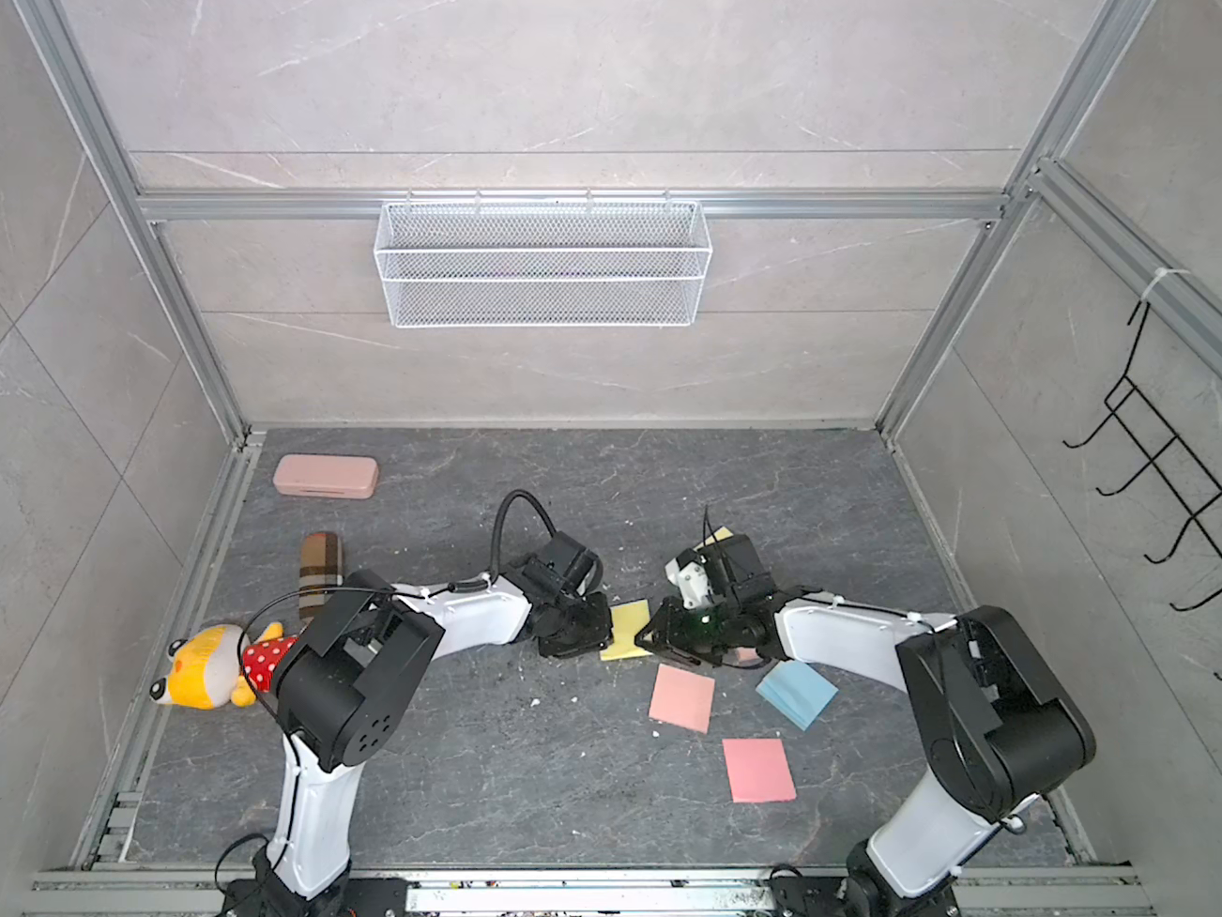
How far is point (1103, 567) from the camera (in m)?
0.84
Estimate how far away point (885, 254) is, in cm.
101.6
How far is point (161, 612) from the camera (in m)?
1.05
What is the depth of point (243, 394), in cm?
121.6
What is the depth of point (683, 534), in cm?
108.7
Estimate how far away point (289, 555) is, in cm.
106.1
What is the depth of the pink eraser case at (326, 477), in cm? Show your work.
True size ≈ 17.5 cm
Edges: (273, 477), (378, 477)
Apparent size = 378 - 273 = 105 px
Focal length ≈ 680 px
Distance = focal length * true size / apparent size = 680 * 17.5 / 105 = 113.3 cm
